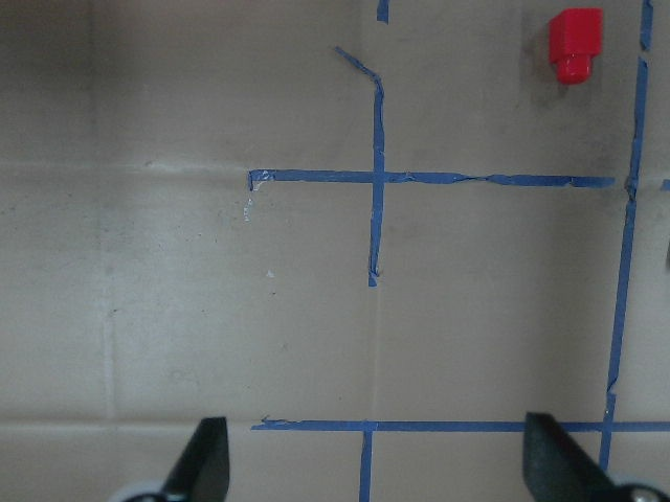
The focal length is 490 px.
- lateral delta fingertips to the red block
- 18.6 cm right.
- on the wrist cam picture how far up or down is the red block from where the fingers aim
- 20.2 cm up.
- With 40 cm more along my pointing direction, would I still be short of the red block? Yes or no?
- No.
